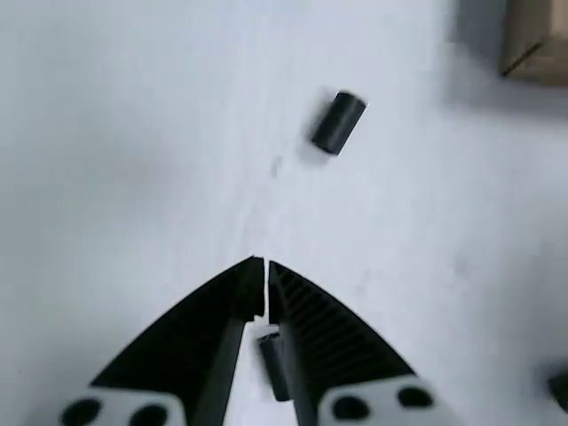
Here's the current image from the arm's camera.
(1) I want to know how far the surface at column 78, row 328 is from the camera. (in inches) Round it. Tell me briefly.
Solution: It's about 9 in away.
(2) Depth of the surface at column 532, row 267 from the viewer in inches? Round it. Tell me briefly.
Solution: 9 in, roughly.
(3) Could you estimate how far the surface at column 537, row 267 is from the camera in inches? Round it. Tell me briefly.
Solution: Roughly 9 in.
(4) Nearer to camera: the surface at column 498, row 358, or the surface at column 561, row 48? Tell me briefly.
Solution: The surface at column 561, row 48 sits closer.
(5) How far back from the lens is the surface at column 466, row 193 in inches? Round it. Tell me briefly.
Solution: Its depth is about 9 in.
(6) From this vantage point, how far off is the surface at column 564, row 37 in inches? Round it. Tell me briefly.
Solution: 7 in, roughly.
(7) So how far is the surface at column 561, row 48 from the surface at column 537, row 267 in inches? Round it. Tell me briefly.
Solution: Around 4 in.
